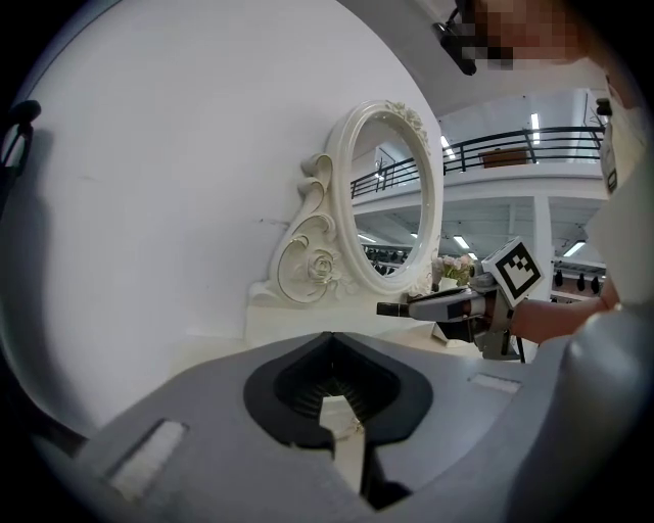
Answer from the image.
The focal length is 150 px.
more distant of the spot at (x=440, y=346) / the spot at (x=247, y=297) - The spot at (x=440, y=346).
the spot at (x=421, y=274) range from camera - 55.0 centimetres.
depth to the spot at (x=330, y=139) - 32.1 centimetres.
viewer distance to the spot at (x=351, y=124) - 31.1 centimetres.
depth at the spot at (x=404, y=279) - 48.8 centimetres.
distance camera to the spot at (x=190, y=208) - 21.2 centimetres.
